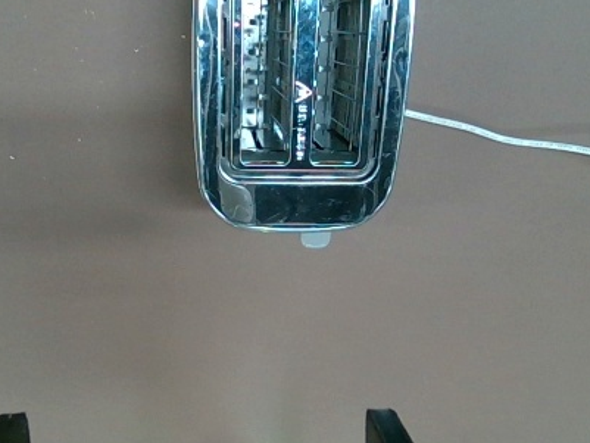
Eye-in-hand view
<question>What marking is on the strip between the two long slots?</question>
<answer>There is a pale triangular, A-like logo with small lettering beneath it.</answer>
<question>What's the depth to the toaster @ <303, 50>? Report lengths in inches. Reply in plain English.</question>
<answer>From the lens, the toaster @ <303, 50> is about 15.8in away.</answer>
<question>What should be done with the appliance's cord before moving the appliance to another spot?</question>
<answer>Make sure it is unplugged and keep the cord clear so it doesn't snag.</answer>
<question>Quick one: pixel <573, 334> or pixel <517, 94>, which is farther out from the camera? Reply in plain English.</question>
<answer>Of pixel <517, 94> and pixel <573, 334>, the camera is farther from pixel <573, 334>.</answer>
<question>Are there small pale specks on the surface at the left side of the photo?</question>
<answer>Yes</answer>
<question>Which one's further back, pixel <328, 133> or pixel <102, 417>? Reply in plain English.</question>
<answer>Between pixel <328, 133> and pixel <102, 417>, the one lying at greater depth is pixel <102, 417>.</answer>
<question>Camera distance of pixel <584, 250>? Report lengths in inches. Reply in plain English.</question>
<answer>Pixel <584, 250> lies at roughly 26.9in from the camera.</answer>
